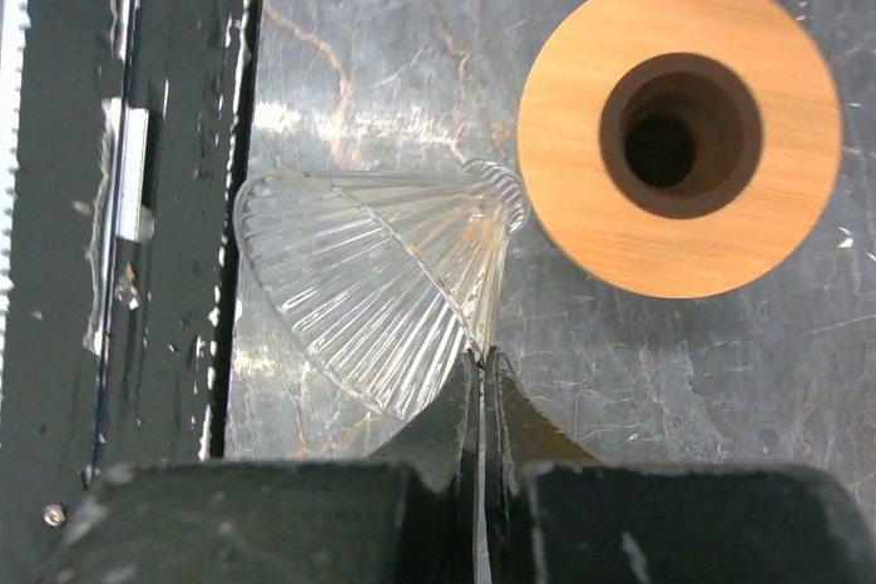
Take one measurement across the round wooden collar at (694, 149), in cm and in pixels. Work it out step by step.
True span ≈ 11.9 cm
Edges: (518, 149), (840, 149)
Apparent span = 840 − 518 = 322 px
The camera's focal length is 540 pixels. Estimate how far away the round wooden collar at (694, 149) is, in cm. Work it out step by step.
Distance from the camera = focal length × true span ÷ apparent span = 540 × 11.9 ÷ 322 = 20.0 cm
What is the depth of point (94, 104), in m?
0.29
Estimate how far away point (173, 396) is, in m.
0.30
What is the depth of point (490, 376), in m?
0.12
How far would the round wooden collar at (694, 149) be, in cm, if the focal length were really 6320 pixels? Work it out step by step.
Distance from the camera = focal length × true span ÷ apparent span = 6320 × 11.9 ÷ 322 = 233.6 cm
